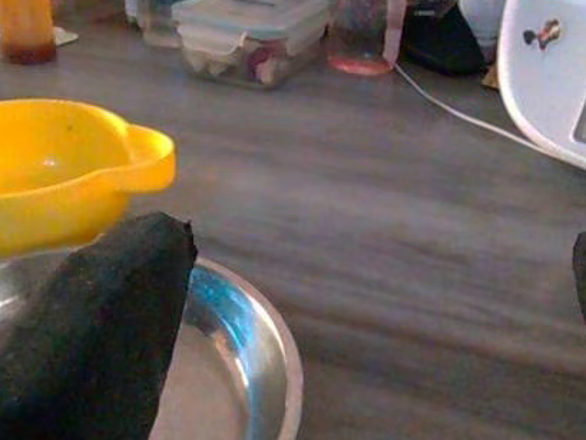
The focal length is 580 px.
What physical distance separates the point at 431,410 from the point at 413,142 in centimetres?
25.2

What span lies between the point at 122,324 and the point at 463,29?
56.6 centimetres

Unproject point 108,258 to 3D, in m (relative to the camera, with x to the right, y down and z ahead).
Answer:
(-0.024, 0.005, 0.078)

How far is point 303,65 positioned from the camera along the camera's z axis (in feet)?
1.783

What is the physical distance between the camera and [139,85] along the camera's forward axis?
49.7 cm

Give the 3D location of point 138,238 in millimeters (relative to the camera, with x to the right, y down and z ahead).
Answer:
(-22, 3, 85)

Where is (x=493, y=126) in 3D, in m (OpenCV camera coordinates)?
(0.163, -0.076, 0.461)

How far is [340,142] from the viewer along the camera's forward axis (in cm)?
43.0

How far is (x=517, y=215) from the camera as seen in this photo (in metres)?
0.360

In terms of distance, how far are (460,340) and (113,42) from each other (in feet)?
1.543

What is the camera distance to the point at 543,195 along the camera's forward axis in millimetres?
383

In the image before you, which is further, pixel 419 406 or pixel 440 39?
pixel 440 39

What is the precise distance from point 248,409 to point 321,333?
2.40 inches

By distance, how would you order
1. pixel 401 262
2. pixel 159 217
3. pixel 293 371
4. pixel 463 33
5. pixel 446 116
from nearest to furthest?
pixel 159 217, pixel 293 371, pixel 401 262, pixel 446 116, pixel 463 33

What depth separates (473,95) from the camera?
53.0 centimetres

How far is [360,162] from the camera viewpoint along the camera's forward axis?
15.96 inches

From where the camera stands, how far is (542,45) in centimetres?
40.9

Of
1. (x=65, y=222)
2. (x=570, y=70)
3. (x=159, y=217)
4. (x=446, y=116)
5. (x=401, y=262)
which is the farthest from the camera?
(x=446, y=116)

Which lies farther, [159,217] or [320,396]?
[320,396]

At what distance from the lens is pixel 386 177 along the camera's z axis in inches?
15.43

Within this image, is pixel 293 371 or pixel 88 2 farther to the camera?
pixel 88 2

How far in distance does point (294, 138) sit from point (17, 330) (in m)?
0.374

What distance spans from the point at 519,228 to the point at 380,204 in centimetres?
8.6
